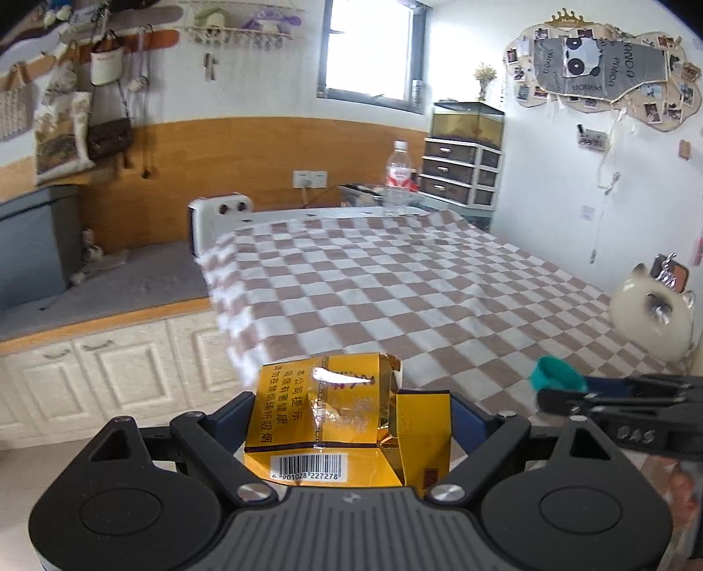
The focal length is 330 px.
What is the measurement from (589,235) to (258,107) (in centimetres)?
146.8

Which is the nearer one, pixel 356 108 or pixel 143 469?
pixel 143 469

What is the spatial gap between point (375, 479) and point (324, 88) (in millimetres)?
1639

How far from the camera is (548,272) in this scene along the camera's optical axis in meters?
0.603

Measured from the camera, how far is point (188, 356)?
97.7cm

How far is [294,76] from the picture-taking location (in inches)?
46.15

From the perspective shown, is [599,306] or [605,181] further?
[605,181]

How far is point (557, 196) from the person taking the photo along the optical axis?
1.064m

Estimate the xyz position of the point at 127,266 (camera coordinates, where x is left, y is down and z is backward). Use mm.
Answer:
(842, -206, -1012)

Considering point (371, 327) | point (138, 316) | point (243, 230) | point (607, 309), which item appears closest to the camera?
point (371, 327)

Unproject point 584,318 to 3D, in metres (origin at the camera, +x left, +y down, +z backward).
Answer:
(-0.373, -0.004, -0.430)

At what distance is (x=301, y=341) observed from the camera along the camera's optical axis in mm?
326

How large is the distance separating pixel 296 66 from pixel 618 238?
152.3cm

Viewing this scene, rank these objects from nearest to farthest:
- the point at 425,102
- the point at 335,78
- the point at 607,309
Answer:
the point at 607,309, the point at 335,78, the point at 425,102

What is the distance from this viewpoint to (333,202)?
1.566 metres

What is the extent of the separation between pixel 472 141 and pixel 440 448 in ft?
4.567

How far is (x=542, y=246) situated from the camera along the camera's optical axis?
1188 mm

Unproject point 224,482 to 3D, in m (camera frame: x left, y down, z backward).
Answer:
(0.028, 0.036, -0.063)

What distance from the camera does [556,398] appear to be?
188 millimetres

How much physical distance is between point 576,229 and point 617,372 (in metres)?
0.999

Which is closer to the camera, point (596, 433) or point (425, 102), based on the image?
point (596, 433)

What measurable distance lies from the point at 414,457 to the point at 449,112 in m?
1.542

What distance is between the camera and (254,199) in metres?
1.373
